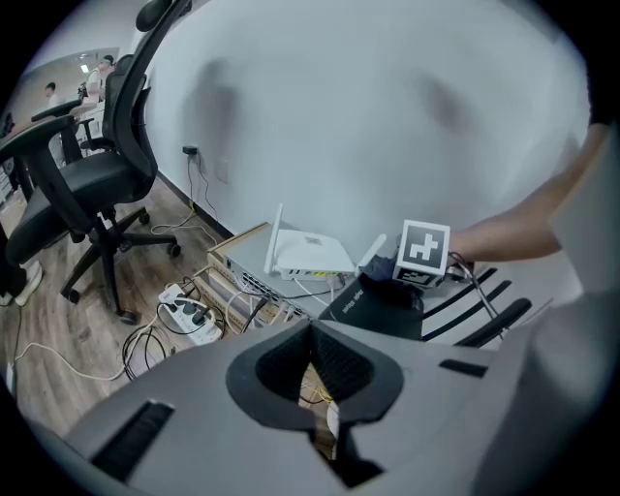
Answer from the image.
### Taking the black router seen at (383, 304) as the closer one, how much farther is pixel (182, 330)? Measure in m. Roughly is fine. Leave out the unit.
0.05

### What depth does the camera see pixel (417, 156) at? Measure in m. Roughly is fine. Leave out the unit.
0.26

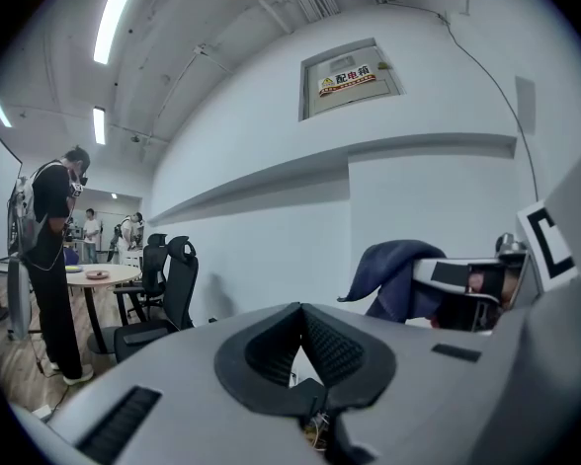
### Taking pixel (385, 116) as the closer one, how much farther is pixel (295, 237)? Measure in m. Roughly is fine. Leave out the unit.
0.38

### What depth does the camera see pixel (168, 253) at? Measure in m. Roughly is fine. Leave out the unit.
0.98

